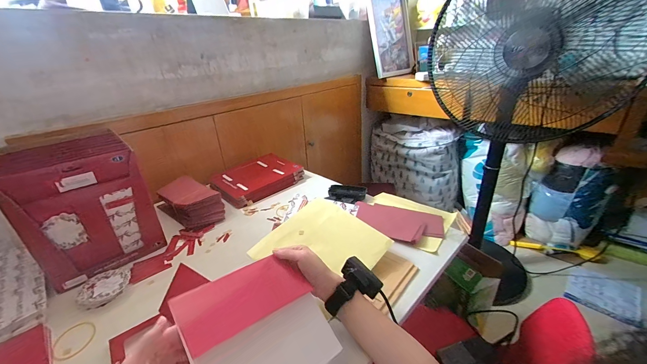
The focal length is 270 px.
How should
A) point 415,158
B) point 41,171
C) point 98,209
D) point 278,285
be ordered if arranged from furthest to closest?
1. point 415,158
2. point 98,209
3. point 41,171
4. point 278,285

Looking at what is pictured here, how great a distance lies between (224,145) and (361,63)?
33.52 inches

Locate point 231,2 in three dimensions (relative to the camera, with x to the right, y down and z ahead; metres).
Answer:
(-0.416, -0.813, 1.239)

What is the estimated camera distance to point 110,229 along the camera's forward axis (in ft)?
1.833

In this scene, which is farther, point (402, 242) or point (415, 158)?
point (415, 158)

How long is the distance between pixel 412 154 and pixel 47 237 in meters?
1.388

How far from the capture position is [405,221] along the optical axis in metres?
0.710

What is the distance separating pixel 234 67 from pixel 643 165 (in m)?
1.398

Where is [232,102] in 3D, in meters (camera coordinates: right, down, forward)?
(-0.315, -0.274, 0.941)

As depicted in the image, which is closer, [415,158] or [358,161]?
[415,158]

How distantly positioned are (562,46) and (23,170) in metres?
1.148

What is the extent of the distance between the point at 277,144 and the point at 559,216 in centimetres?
133.5

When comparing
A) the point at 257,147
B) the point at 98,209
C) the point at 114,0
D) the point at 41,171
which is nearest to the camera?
the point at 41,171

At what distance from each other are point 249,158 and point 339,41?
696mm

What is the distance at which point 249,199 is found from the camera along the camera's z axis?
2.626 feet

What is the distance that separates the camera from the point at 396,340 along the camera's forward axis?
392 mm

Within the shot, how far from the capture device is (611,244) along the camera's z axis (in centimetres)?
120.3

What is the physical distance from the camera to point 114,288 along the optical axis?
0.508 m

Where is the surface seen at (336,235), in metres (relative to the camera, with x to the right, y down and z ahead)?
(0.028, 0.117, 0.592)

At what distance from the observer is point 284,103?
1.113 meters

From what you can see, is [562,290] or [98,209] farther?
[562,290]

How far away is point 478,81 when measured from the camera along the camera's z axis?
0.879m

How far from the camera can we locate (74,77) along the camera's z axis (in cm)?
64.2
